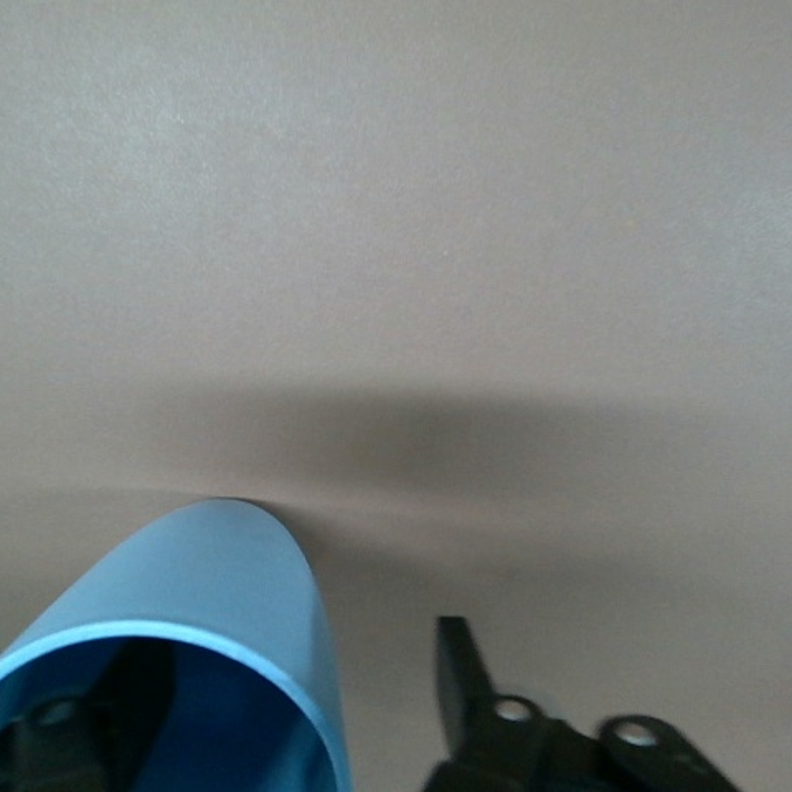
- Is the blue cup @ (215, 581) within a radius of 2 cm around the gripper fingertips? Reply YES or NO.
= NO.
